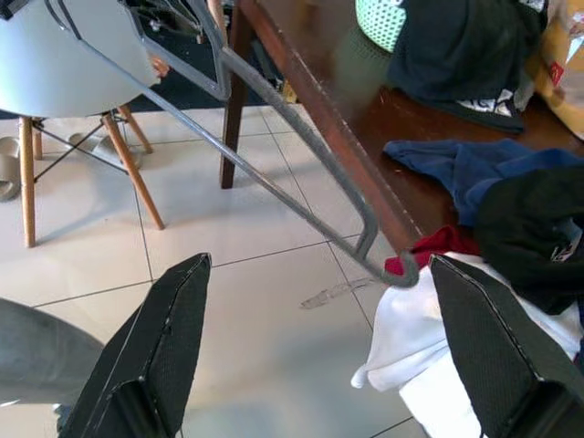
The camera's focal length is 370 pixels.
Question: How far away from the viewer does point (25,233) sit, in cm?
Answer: 107

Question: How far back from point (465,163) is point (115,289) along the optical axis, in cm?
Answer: 62

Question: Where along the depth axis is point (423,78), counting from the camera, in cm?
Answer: 54

